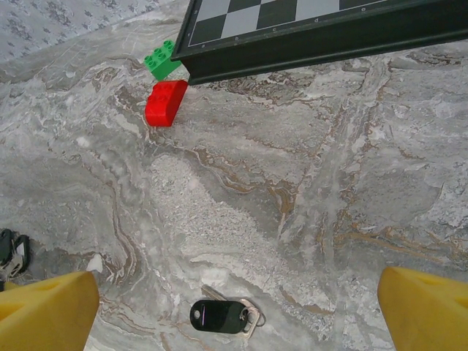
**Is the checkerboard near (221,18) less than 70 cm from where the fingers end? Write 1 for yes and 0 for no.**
1

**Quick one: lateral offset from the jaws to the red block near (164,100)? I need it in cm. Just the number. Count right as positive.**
-8.0

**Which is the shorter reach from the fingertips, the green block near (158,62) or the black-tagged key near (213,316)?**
black-tagged key

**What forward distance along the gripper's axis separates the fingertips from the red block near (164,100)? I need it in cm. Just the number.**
26.2

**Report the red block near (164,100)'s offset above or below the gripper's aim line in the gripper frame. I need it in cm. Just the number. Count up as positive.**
1.1

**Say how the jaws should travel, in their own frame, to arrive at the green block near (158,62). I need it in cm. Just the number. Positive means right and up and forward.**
[-9.8, 4.8, 32.4]

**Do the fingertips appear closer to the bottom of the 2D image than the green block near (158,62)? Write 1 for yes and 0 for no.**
1

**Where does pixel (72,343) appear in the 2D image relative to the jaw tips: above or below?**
below

